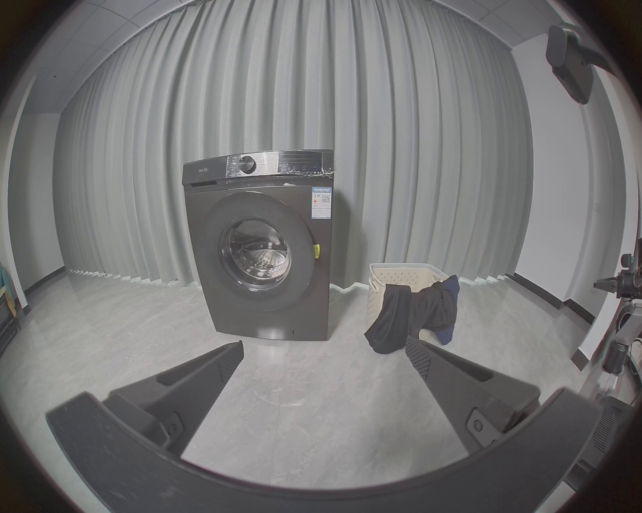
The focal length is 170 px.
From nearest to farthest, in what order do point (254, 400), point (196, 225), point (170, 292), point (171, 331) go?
point (254, 400) → point (196, 225) → point (171, 331) → point (170, 292)

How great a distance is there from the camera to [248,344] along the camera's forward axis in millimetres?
770

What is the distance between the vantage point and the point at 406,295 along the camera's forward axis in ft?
2.065

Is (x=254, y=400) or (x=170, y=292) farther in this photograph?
(x=170, y=292)

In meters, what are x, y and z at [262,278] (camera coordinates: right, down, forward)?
(-0.257, 0.097, 0.748)

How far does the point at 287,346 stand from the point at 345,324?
0.342 m

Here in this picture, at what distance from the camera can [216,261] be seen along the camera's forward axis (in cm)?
63.9

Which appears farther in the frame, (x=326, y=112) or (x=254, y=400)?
(x=326, y=112)

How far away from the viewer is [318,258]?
0.651 m

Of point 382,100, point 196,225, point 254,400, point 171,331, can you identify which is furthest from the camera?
point 382,100

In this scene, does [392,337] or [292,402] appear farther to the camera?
[392,337]

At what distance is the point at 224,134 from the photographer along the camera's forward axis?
0.910 m

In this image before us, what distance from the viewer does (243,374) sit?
610mm

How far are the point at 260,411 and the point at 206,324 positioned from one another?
62.6 cm

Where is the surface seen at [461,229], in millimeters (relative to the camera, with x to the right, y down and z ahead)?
(1177, -222, 1200)

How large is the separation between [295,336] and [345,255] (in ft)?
2.106

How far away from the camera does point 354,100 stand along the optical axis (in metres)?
0.849

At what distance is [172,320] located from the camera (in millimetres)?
851

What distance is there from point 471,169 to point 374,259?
1.106 m

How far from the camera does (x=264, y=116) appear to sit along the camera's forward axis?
88.6cm

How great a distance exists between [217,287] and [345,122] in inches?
46.92

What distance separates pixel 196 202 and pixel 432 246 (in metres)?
1.554

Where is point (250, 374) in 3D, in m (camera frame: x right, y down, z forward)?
(-0.293, 0.499, 0.615)
